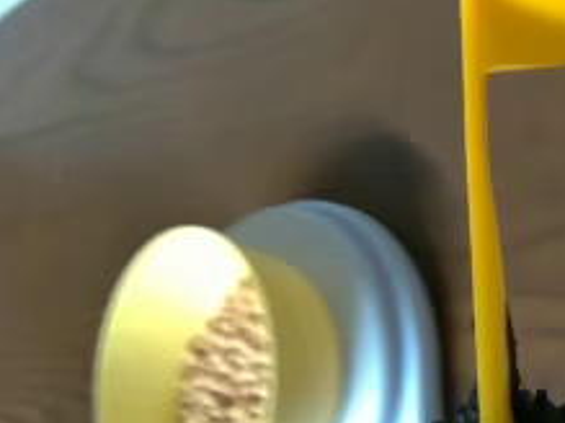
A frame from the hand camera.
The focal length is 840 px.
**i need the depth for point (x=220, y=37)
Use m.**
0.519 meters

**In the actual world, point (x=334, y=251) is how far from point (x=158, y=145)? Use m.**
0.232 meters

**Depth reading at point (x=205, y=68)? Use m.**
0.527 meters

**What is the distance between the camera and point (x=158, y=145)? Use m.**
0.554 meters

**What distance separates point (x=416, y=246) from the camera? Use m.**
0.367 meters

